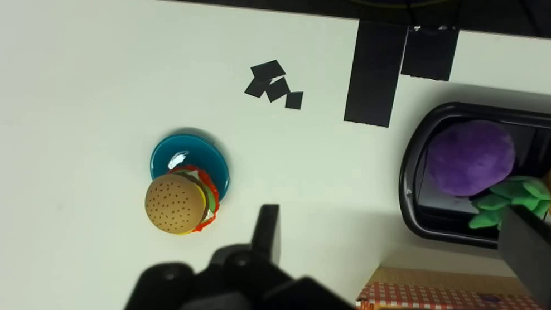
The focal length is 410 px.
Q: Let me know the depth of pixel (x=387, y=182). In cm, please. Tell me briefly.
A: 46.6 centimetres from the camera.
Q: what is the distance from camera to pixel (x=111, y=303) minus the distance to pixel (x=315, y=118)
In cm, please. Answer in a sentence.
A: It's 14.1 centimetres deeper.
Q: Can you tell how far pixel (x=365, y=89) is from the camera, in cm? Answer in a sentence.
A: That's 44.3 centimetres.
Q: Pixel (x=106, y=133) or pixel (x=269, y=241): which one is nearer the camera? Tell me briefly.
A: Looks like pixel (x=269, y=241).
